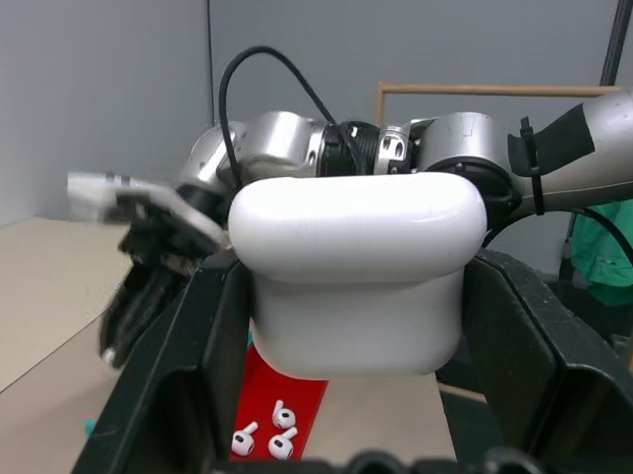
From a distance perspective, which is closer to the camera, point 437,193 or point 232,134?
point 437,193

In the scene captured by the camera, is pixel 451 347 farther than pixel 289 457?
No

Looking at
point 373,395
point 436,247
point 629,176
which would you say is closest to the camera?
point 436,247

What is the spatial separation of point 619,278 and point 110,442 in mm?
1114

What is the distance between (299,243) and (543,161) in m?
0.248

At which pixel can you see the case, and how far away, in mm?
(359, 276), 82 mm

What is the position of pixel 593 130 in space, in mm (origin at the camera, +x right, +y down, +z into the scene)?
(172, -66, 245)

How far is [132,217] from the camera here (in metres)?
0.268

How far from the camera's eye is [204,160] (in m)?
0.313

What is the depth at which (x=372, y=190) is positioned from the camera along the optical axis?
0.080 metres

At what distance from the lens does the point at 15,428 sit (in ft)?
0.995

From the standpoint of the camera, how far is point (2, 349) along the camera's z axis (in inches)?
15.96

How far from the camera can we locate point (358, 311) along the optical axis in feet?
0.301

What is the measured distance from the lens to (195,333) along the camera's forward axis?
0.213 ft

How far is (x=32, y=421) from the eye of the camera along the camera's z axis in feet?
1.019

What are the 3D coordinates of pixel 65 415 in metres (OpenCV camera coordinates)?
(-0.202, 0.145, 0.317)
